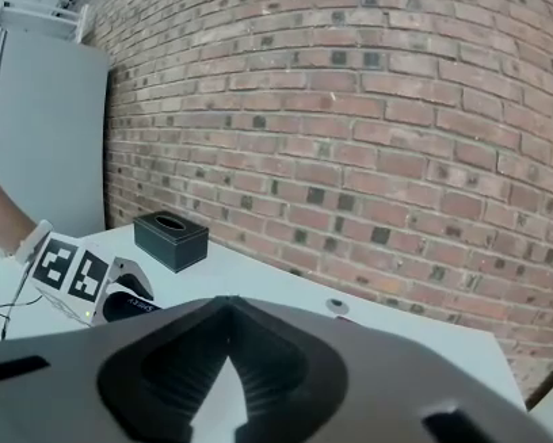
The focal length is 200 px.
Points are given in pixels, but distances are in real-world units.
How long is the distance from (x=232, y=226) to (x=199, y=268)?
17.8 centimetres

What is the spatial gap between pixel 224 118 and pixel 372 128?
410 millimetres

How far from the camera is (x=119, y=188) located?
2.729 ft

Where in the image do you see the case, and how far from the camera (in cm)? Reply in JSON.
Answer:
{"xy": [129, 304], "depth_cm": 27.6}

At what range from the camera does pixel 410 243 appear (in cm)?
49.0

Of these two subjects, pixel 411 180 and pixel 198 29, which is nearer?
pixel 411 180

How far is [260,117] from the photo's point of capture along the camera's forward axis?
0.525 m

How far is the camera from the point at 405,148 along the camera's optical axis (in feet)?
1.439

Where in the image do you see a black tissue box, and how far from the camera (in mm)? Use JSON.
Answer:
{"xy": [170, 237], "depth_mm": 453}

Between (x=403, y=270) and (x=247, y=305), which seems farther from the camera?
(x=403, y=270)

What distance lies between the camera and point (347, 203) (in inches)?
20.39

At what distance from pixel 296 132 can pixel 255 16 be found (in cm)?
38.2

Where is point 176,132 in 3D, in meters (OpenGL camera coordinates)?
(-0.348, 0.321, -0.629)

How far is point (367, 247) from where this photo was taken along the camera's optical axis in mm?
528

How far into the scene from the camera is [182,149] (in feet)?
2.101

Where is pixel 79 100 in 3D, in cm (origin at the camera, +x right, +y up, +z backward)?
(-82.6, 51.5, -52.9)

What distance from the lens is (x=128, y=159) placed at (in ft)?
2.490

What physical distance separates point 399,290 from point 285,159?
46.3 cm

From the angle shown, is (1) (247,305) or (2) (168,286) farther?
(2) (168,286)
